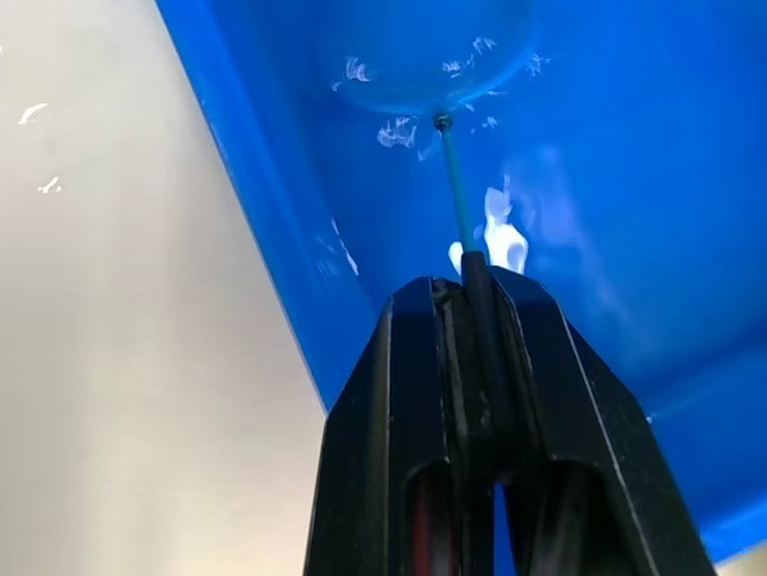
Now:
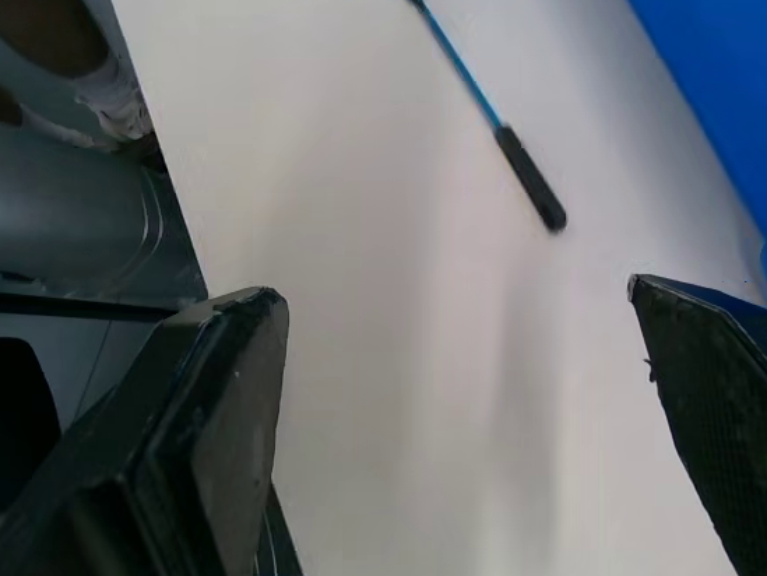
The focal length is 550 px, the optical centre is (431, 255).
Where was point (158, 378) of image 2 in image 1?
on the gripper
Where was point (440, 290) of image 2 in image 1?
out of view
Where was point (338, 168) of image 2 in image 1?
out of view
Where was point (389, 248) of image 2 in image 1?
out of view
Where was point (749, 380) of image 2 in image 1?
on the gripper
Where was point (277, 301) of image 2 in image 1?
on the gripper
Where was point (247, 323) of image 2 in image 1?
on the gripper
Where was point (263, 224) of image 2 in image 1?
out of view
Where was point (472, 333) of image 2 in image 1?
out of view
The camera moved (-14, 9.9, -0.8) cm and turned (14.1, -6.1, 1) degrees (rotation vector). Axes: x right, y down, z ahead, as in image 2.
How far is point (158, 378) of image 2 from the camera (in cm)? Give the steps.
Same point in image 1: it moves with the camera, so can't triangulate
Estimated depth ≈ 6.1 cm
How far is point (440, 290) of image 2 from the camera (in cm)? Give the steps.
Same point in image 1: out of view, so can't triangulate
Estimated depth ≈ 17.1 cm
